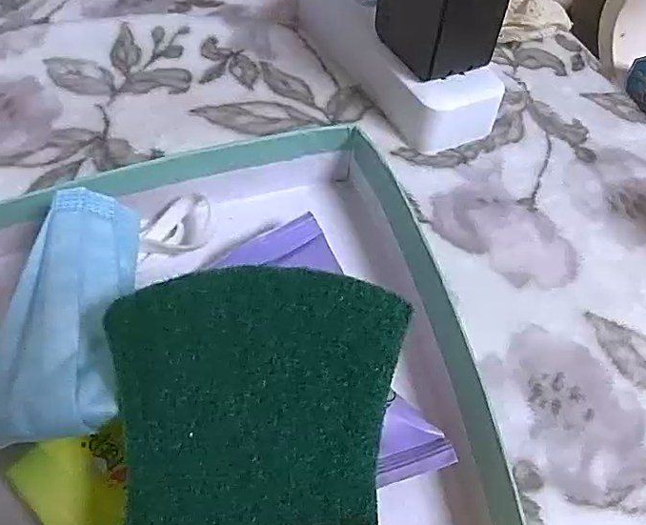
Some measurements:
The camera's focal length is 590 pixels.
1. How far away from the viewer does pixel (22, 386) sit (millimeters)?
Close to 134 mm.
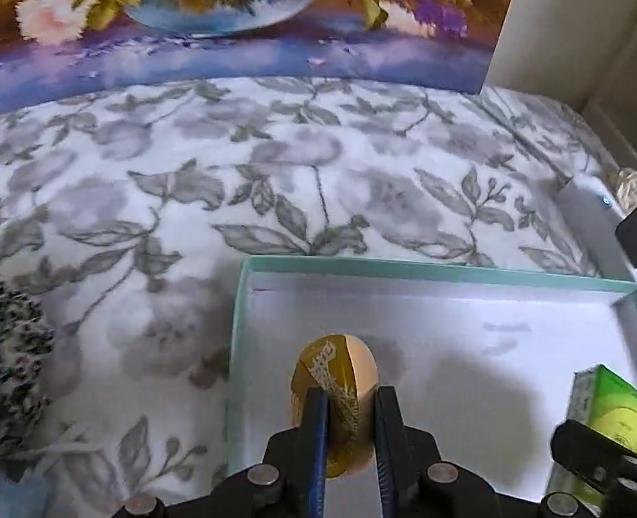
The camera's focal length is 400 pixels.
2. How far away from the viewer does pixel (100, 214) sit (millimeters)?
Close to 232 mm.
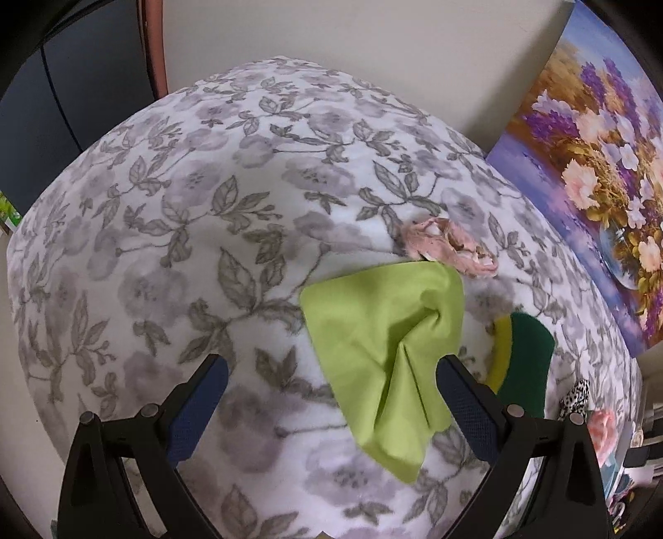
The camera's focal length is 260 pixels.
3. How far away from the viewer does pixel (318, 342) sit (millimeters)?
Close to 174 mm.
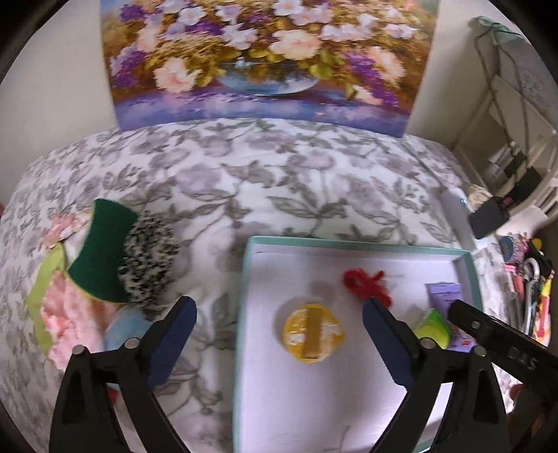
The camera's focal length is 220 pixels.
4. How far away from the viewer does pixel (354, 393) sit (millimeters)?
Close to 154 mm.
